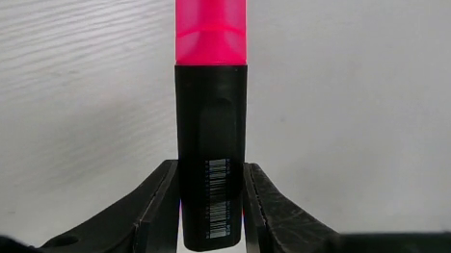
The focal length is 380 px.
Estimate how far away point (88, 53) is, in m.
0.217
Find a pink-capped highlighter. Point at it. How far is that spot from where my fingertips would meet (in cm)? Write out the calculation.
Where the fingertips would meet: at (211, 169), depth ≈ 14.9 cm
Pink-capped highlighter: at (211, 24), depth ≈ 13.2 cm
Forward = object depth - fingertip depth = 13.2 - 14.9 = -1.7 cm
Right of the fingertips ≈ 0.1 cm
Down from the fingertips ≈ -5.3 cm
Total distance = √(forward² + right² + down²) = √((-1.7)² + 0.1² + (-5.3)²) = 5.6 cm
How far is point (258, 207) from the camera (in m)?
0.095
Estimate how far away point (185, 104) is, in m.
0.139
